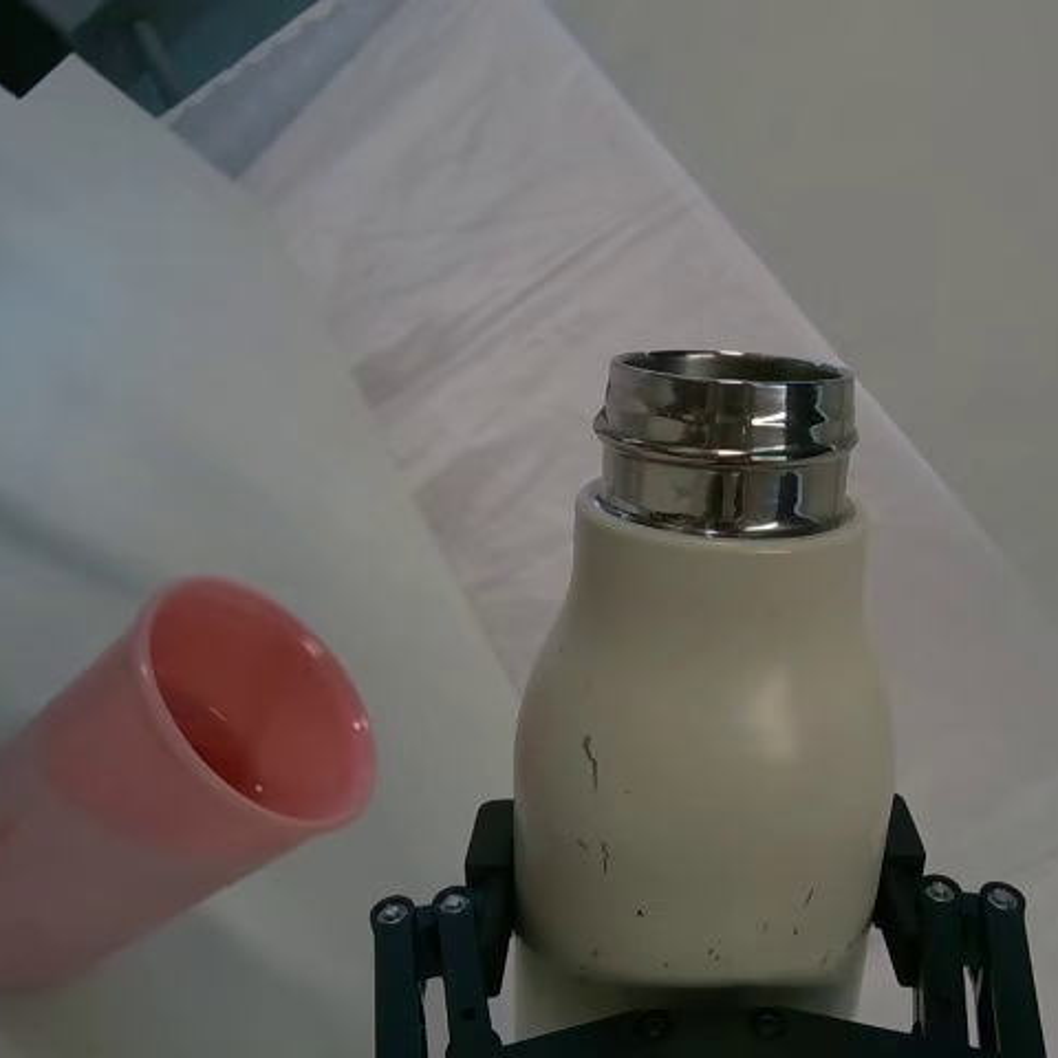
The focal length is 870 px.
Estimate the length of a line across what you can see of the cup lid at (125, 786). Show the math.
Real size ≈ 5.4 cm
Opposite edges: (70, 686), (191, 904)
Apparent size = sqrt((191 - 70)^2 + (904 - 686)^2) = 249 px
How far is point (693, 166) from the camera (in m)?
0.98
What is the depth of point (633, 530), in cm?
13.2
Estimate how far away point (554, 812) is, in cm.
14.3
